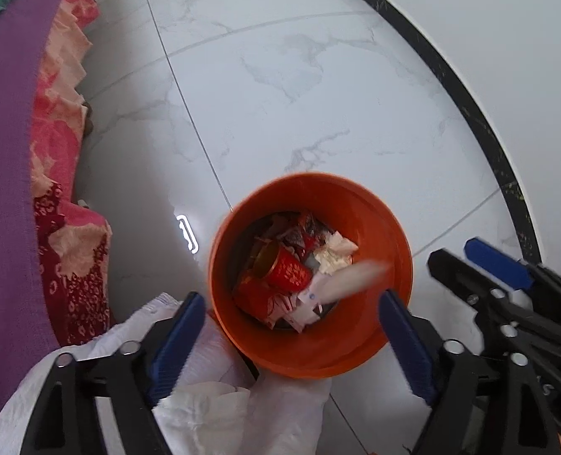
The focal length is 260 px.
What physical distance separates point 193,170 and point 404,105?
1.926 feet

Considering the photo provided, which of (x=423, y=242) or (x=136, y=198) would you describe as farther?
(x=423, y=242)

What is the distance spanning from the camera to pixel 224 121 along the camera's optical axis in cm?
55.0

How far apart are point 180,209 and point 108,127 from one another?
32.4 cm

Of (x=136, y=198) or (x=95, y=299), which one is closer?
(x=95, y=299)

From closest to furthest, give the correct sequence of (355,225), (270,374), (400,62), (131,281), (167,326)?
(167,326), (270,374), (355,225), (131,281), (400,62)

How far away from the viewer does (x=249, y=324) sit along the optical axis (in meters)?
0.41

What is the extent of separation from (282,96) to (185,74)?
270 mm

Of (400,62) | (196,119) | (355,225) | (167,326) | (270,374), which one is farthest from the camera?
(400,62)

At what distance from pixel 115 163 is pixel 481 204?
100.8cm

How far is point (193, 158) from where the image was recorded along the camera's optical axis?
531mm

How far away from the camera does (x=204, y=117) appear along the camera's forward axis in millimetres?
547

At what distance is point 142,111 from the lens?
21.06 inches

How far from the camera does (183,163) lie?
52.7cm

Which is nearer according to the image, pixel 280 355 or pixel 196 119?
pixel 280 355

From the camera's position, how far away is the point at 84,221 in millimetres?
268

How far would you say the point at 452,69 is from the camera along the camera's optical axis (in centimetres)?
57.6

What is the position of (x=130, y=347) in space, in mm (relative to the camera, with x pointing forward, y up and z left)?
(71, -41, 52)

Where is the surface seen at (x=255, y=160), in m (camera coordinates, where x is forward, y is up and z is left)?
(0.544, 0.144, 0.053)

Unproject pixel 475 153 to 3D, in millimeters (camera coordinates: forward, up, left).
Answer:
(623, 239, -618)

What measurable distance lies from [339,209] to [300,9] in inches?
29.69

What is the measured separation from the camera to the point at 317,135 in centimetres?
56.7

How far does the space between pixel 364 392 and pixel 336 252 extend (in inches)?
14.49
